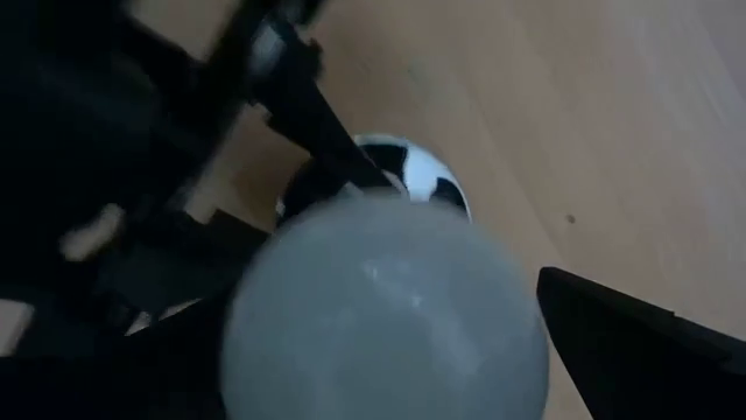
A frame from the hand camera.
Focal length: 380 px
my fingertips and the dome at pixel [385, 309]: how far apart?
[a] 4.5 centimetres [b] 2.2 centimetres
[a]
